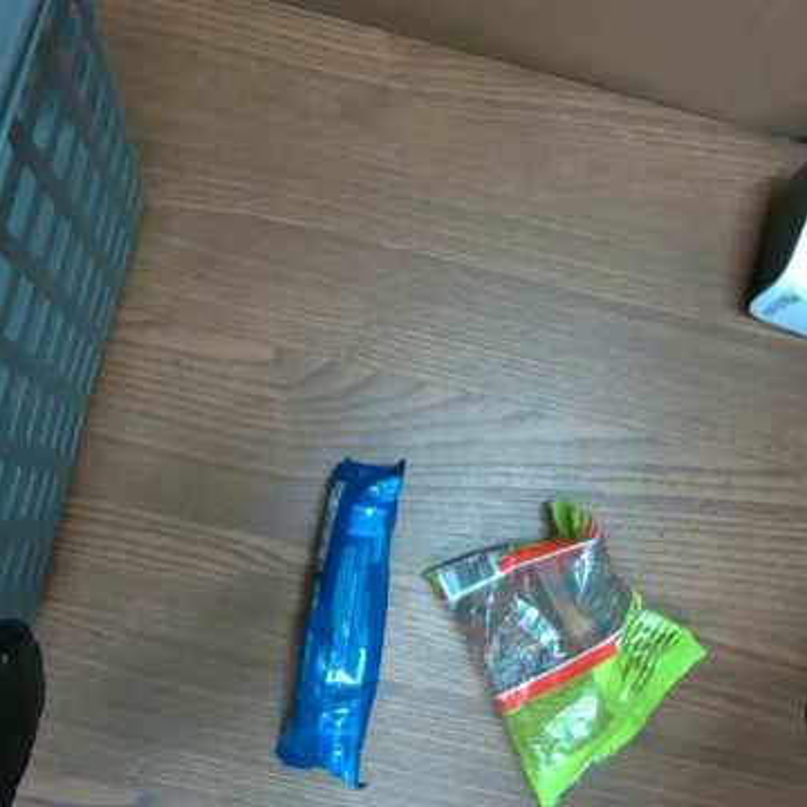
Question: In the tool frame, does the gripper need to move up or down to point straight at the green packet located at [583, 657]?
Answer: Shift down.

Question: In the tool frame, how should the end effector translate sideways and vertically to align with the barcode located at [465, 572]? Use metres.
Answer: Move the gripper 0.031 m right and 0.223 m down.

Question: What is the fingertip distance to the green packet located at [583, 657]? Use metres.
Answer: About 0.377 m straight-line.

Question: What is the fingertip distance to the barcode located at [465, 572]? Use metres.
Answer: About 0.370 m straight-line.

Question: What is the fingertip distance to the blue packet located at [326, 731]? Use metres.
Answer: About 0.362 m straight-line.

